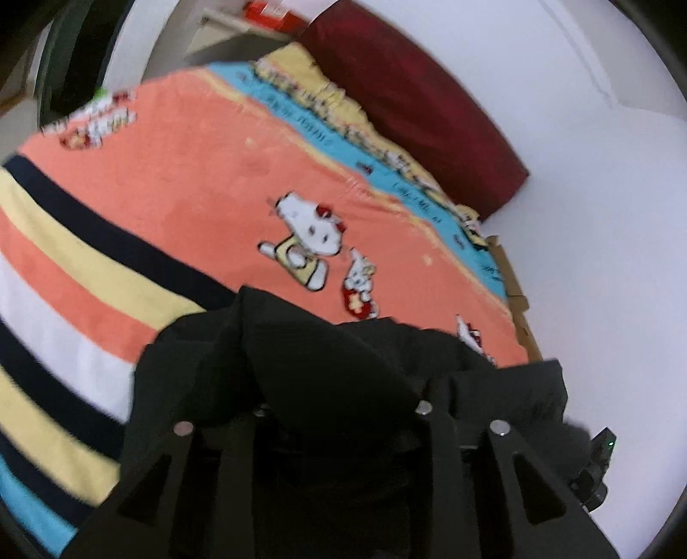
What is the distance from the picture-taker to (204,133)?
1.201ft

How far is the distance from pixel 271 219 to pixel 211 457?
344 mm

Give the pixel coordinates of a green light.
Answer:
(611, 443)

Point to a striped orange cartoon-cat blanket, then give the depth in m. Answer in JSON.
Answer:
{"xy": [193, 172], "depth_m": 0.303}

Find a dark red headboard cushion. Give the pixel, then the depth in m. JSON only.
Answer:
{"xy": [412, 112], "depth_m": 1.026}

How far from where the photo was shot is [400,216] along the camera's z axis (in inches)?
29.26

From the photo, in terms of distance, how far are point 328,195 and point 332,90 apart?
0.803 metres

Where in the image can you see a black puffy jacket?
(326, 370)

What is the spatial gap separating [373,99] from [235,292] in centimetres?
118.7

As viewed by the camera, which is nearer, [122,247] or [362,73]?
[122,247]

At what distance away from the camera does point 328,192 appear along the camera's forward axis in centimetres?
53.9

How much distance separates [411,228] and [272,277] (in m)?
0.543

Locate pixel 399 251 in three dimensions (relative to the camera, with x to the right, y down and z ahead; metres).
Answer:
(0.140, -0.092, 0.613)

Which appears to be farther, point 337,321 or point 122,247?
point 337,321

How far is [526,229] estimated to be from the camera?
1155mm

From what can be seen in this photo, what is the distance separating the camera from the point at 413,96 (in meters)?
0.971

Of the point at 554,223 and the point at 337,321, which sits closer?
the point at 337,321

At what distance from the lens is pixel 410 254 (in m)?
0.646

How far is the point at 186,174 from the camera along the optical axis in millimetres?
293

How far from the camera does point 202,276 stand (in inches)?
9.64

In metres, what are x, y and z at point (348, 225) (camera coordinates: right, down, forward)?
(0.015, -0.128, 0.516)
